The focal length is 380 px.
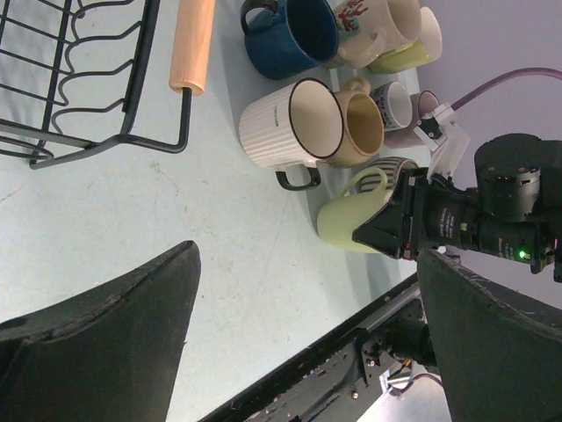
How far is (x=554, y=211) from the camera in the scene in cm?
28.5

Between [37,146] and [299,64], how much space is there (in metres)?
0.281

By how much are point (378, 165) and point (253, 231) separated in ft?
0.776

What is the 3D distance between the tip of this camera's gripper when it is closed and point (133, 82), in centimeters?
15.6

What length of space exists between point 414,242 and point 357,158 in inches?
5.72

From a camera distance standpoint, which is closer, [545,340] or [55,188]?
[545,340]

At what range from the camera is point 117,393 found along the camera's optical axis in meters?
0.091

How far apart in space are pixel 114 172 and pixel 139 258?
8.4cm

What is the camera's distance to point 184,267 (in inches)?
5.29

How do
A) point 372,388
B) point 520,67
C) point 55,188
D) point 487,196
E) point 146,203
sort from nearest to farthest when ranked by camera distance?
point 487,196 → point 55,188 → point 146,203 → point 372,388 → point 520,67

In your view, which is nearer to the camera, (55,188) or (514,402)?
(514,402)

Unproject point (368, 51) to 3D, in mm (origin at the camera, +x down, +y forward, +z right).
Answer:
(-199, 463, 109)

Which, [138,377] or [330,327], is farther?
[330,327]

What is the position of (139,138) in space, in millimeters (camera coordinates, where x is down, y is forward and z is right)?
(-34, 185, -67)

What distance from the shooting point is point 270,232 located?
18.96 inches

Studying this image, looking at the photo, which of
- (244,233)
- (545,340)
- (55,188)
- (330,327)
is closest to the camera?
(545,340)

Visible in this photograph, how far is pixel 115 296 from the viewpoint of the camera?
0.096 m

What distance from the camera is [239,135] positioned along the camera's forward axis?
0.459 m

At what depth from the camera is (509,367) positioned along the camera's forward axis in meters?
0.076

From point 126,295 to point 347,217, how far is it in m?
0.405

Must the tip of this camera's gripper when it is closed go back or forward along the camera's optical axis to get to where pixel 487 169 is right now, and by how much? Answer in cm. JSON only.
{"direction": "forward", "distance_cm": 13.6}

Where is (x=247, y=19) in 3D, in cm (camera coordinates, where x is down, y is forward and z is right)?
(-23.7, 47.1, -4.1)

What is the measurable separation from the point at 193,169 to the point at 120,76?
111mm

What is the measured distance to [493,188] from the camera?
0.291 meters

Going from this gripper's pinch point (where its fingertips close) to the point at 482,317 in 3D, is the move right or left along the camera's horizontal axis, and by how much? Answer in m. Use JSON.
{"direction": "right", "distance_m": 0.039}

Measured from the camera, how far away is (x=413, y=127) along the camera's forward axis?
1.936 feet

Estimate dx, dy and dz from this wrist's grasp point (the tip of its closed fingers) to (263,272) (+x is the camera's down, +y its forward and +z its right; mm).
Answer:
(57, 320, -31)
